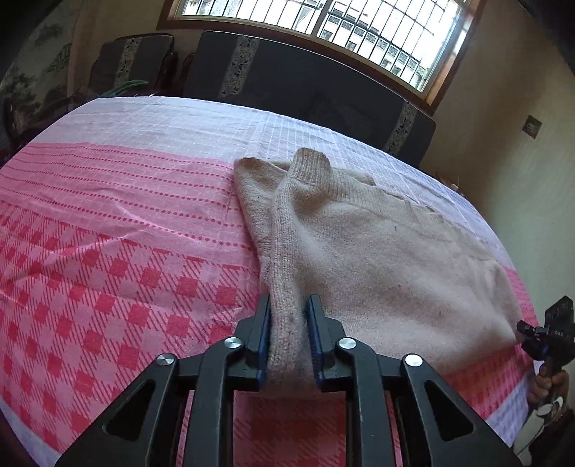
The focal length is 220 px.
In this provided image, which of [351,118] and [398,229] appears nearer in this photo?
[398,229]

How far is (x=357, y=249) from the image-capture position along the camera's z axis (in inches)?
6.59

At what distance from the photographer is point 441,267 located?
190mm

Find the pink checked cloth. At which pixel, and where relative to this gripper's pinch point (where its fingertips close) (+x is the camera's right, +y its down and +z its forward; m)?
(108,252), offset (-0.123, -0.029, -0.016)

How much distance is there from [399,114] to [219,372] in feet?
4.818

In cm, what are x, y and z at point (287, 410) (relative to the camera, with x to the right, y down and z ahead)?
(-0.1, 9.0, 9.5)

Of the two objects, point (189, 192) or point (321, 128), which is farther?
point (321, 128)

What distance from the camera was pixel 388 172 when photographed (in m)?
0.411

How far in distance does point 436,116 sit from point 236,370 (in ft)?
6.215

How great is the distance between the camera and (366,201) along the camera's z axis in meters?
0.215

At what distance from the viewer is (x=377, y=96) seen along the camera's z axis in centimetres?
99.2

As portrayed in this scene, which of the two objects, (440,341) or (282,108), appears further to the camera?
(282,108)

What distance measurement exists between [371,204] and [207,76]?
3.905 ft

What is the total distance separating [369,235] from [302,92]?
112.7cm

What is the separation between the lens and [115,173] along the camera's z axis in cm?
16.3

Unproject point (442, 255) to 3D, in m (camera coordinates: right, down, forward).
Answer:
(0.171, 0.014, 0.204)

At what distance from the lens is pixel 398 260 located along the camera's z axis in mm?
175

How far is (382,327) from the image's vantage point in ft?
0.421
